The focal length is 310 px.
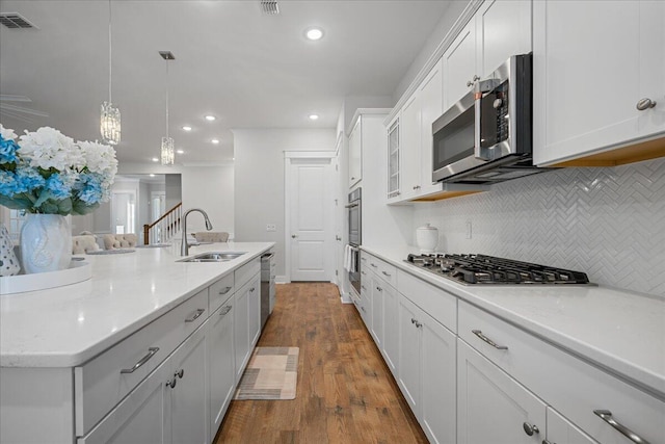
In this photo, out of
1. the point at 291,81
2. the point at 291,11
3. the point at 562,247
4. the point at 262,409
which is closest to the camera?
the point at 562,247

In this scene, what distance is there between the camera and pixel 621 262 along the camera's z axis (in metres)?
1.14

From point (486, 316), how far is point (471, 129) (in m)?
0.97

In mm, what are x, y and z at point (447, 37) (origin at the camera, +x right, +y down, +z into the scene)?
(695, -1113, 1890)

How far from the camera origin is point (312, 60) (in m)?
3.48

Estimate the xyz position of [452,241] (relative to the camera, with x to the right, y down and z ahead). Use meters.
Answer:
(0.98, 0.16, 2.56)

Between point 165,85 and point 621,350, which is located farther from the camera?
point 165,85

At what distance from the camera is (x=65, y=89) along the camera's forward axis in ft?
13.8

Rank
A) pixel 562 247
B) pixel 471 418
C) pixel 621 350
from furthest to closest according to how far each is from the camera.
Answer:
pixel 562 247 → pixel 471 418 → pixel 621 350

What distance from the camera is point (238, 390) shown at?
6.87ft

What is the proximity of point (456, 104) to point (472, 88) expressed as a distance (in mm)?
132

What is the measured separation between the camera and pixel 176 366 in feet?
3.43

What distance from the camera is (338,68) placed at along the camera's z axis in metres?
3.65

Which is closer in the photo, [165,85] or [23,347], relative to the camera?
[23,347]

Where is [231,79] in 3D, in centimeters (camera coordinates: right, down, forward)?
(-128, -179, 393)

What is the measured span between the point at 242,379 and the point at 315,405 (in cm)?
63

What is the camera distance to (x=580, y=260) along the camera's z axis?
1.32 meters

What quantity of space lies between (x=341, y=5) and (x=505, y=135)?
2072 mm

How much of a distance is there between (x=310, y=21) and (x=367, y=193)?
5.82 ft

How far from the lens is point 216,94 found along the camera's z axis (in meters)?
4.38

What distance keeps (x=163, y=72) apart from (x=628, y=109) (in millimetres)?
4305

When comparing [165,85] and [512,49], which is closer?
[512,49]

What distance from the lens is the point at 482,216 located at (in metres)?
2.12
